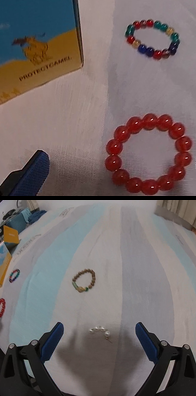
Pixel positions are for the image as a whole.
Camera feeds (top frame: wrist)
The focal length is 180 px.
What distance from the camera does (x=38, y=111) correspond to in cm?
17.5

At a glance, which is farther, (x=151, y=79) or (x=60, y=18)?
(x=151, y=79)

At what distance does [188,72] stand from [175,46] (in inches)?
1.43

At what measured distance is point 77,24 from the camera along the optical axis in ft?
0.48

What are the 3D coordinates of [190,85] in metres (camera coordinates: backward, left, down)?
(-0.178, -0.098, -0.014)

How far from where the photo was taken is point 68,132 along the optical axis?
0.16 m

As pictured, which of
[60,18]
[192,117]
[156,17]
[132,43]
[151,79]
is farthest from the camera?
[156,17]

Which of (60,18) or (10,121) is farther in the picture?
(10,121)

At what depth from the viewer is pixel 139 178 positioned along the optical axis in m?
0.14

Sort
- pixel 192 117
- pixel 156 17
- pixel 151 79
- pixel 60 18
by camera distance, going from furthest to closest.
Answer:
pixel 156 17 → pixel 151 79 → pixel 192 117 → pixel 60 18

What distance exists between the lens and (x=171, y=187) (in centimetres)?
13.7

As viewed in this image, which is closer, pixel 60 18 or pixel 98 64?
pixel 60 18

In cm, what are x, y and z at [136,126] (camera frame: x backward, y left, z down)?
(-16.0, -3.4, 2.5)

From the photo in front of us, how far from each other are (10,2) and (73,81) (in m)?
0.10

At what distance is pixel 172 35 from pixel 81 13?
0.13 metres

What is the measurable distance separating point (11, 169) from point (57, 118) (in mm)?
67

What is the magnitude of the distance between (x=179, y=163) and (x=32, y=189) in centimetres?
12.1

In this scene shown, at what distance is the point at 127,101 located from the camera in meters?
0.17

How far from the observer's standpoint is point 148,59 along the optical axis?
7.66 inches

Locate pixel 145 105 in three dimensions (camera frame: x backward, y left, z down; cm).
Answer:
(-17.2, -4.5, 0.7)

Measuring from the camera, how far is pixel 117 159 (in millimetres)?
150

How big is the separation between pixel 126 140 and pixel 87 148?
0.114ft

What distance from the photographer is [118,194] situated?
0.14 m
